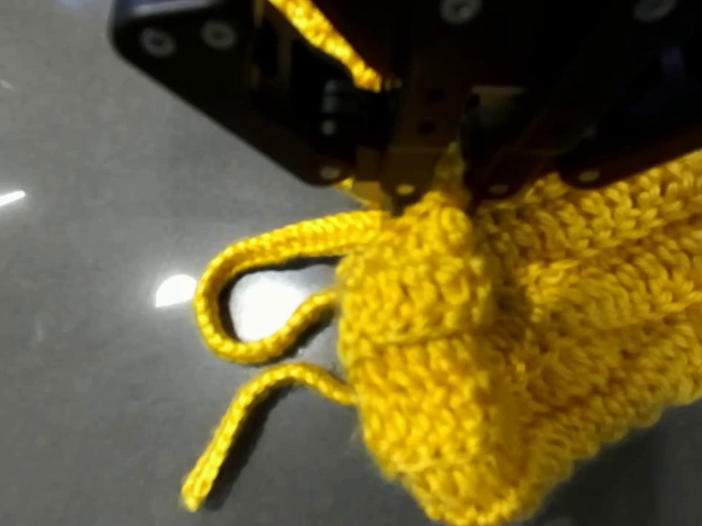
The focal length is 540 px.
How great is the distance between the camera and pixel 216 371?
181 millimetres

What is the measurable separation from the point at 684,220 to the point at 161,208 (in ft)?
0.512

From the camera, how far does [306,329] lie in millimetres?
173

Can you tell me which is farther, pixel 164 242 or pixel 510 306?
pixel 164 242

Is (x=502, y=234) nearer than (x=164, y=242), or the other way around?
(x=502, y=234)

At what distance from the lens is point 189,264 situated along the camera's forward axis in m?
0.183

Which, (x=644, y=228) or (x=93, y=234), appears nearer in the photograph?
(x=644, y=228)

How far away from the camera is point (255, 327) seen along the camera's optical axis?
177 mm

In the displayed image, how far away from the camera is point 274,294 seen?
178mm

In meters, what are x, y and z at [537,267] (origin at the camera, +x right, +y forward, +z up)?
(0.045, 0.135, -0.001)

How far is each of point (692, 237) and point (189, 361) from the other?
151 millimetres

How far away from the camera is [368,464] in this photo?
17.4 cm

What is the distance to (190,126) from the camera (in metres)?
0.187

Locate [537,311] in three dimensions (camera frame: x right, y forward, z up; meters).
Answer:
(0.044, 0.132, -0.012)

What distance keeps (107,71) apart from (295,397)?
135 millimetres

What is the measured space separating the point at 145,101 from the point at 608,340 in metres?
0.164

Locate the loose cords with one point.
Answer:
[221,439]

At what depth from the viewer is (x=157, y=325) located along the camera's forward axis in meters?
0.184
